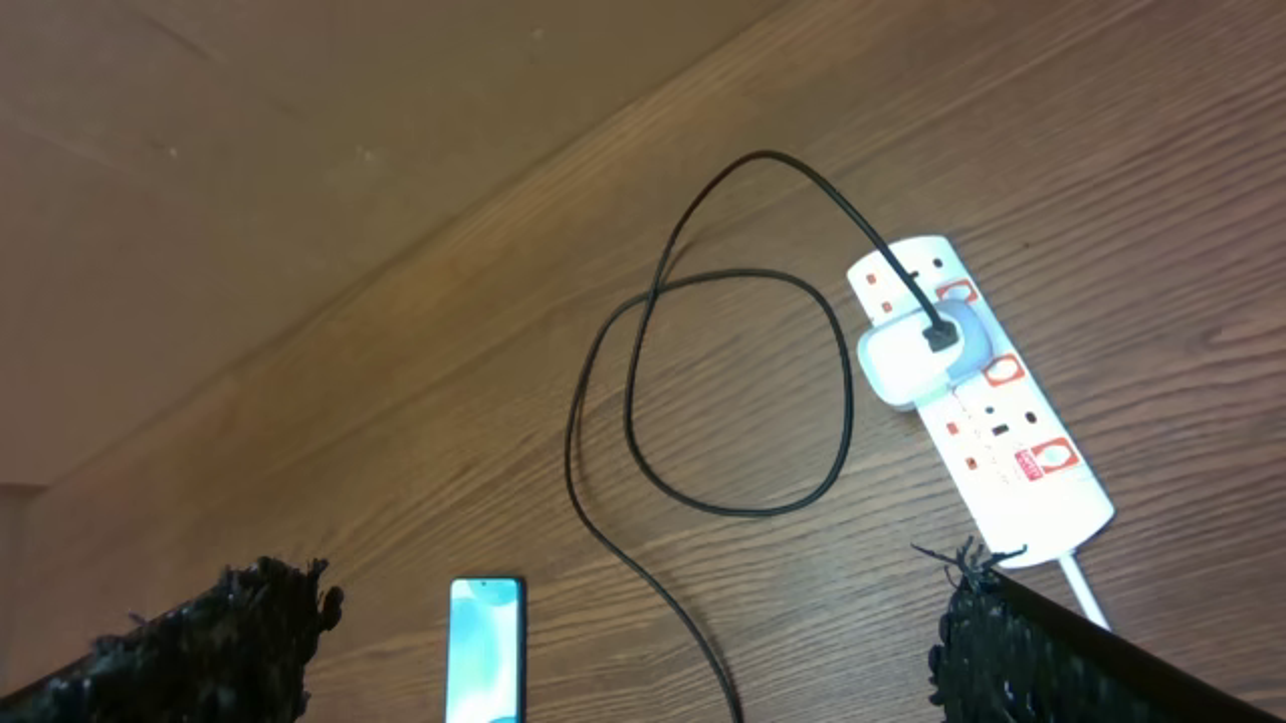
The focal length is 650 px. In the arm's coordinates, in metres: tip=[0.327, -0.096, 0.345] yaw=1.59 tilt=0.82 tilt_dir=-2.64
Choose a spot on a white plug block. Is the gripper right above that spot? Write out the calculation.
White plug block: at (1025, 478)
Going straight down, the gripper lands at: (900, 559)
Gap right in the picture ≈ 0.073 m
Gap up in the picture ≈ 0.044 m
Picture right, in the arm's axes = (cos(yaw), sin(yaw)) = (cos(1.59), sin(1.59)) = (-0.019, 1.000)
Picture up, in the arm's axes = (-sin(yaw), cos(yaw)) = (-1.000, -0.019)
Move = gap right * picture right + gap up * picture up = 0.073 * (-0.019, 1.000) + 0.044 * (-1.000, -0.019) = (-0.045, 0.072) m
New position = tip + move = (0.327, -0.096) + (-0.045, 0.072) = (0.282, -0.024) m
Distance to move = sqrt((-0.045)^2 + 0.072^2) = 0.085 m
Lined up (within 0.02 m)? 0.085 >= 0.02, so no
